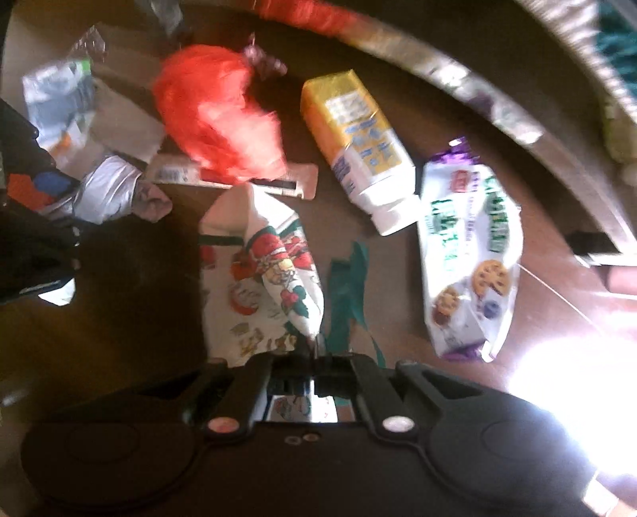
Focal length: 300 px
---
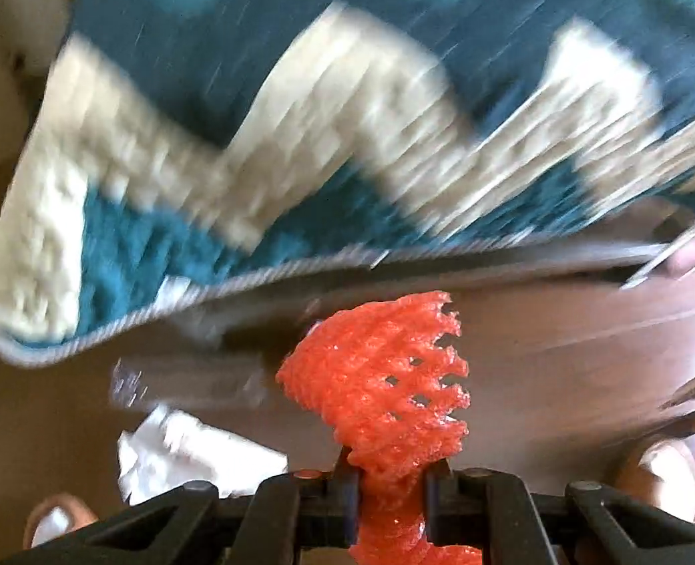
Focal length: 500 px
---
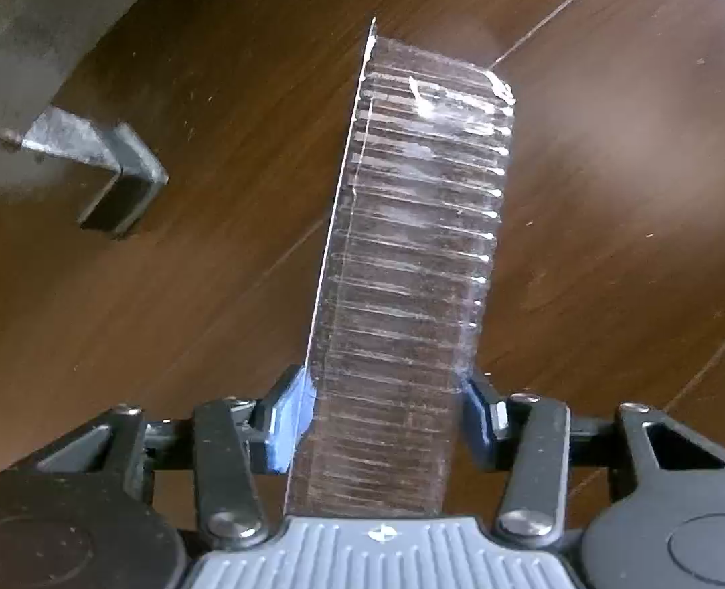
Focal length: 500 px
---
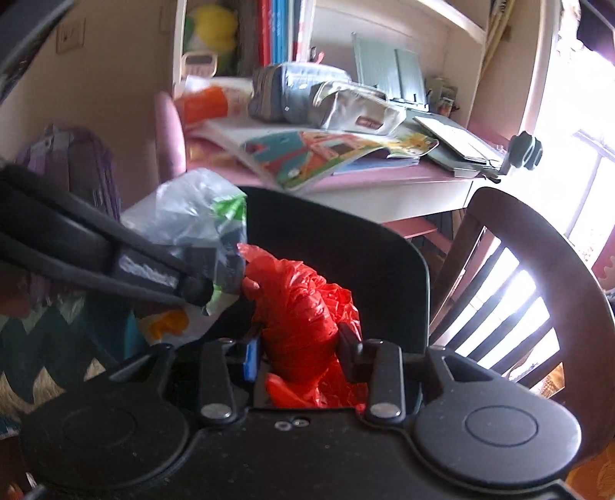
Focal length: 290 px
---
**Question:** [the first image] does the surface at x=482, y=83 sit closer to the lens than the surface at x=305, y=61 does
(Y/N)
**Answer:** Y

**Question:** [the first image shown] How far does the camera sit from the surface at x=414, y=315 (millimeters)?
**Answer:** Depth: 251 mm.

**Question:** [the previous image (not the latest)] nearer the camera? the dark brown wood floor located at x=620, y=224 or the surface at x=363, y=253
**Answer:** The surface at x=363, y=253, by the look of it.

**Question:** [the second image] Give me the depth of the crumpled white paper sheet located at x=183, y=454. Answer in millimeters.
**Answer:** It's 488 mm away.

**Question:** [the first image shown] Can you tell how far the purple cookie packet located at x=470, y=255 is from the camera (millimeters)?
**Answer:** That's 235 mm.

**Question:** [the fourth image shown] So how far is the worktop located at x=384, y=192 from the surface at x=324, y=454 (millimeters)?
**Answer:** Just about 414 mm.

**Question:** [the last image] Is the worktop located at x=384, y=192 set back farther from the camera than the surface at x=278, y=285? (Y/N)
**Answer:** Y

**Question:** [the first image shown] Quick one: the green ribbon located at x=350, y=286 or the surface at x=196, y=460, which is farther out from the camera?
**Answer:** The green ribbon located at x=350, y=286 is the more distant one.

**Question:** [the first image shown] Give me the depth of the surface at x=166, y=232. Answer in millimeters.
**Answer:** Close to 237 mm.

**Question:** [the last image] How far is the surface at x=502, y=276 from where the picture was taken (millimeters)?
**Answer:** About 398 mm from the camera.

